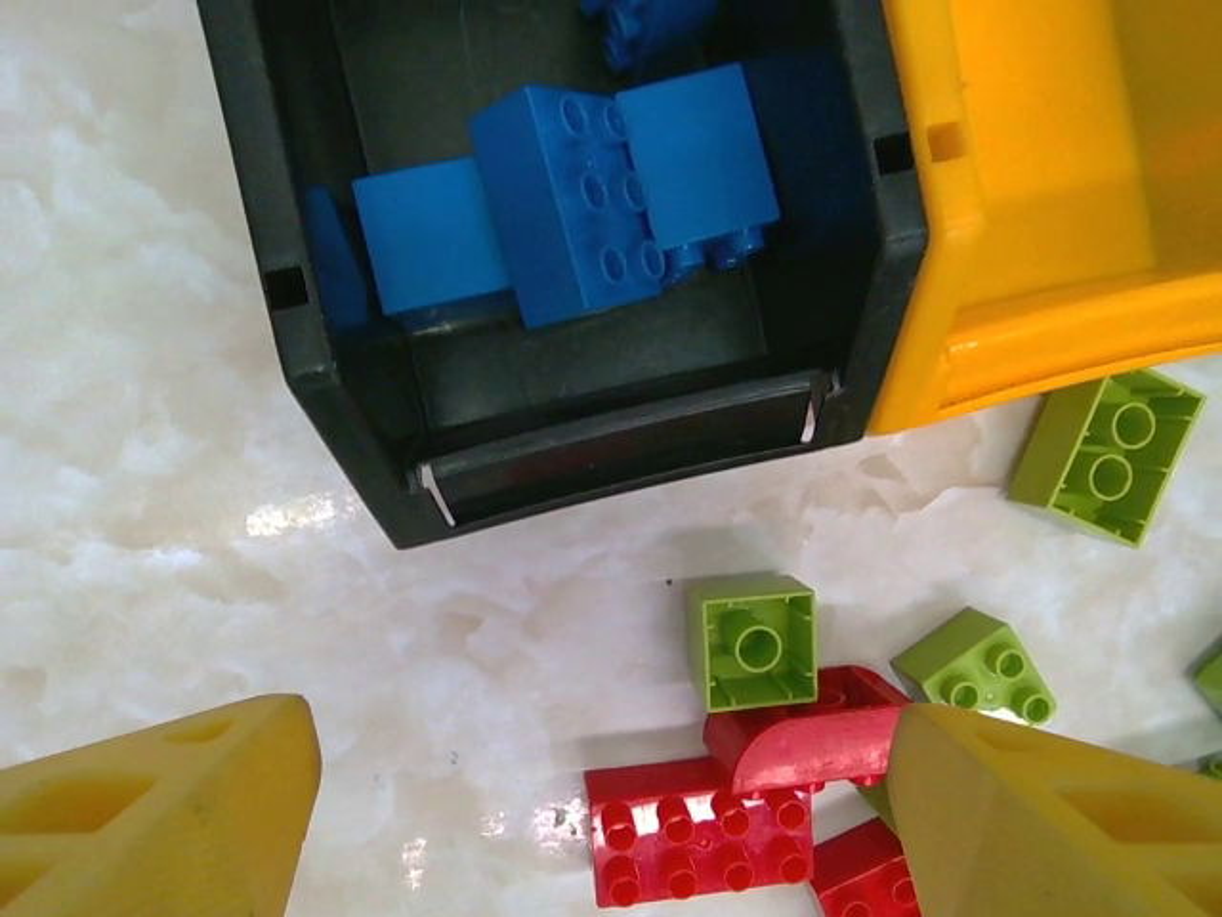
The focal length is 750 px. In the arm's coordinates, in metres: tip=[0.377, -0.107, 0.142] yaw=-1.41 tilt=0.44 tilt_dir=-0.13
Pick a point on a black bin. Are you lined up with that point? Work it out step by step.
Black bin: pixel (365, 409)
Spot straight below the gripper: (546, 566)
Error right in the picture ≈ -0.039 m
Error up in the picture ≈ 0.043 m
Picture right, in the arm's axes = (cos(yaw), sin(yaw)) = (cos(-1.41), sin(-1.41)) = (0.160, -0.987)
Picture up, in the arm's axes = (-sin(yaw), cos(yaw)) = (0.987, 0.160)
Move = error right × picture right + error up × picture up = -0.039 × (0.160, -0.987) + 0.043 × (0.987, 0.160) = (0.036, 0.045) m
New position = tip + move = (0.377, -0.107) + (0.036, 0.045) = (0.413, -0.062) m
Distance to move = √(0.036² + 0.045²) = 0.058 m
Lined up (within 0.02 m)? 0.058 ≥ 0.02, so no
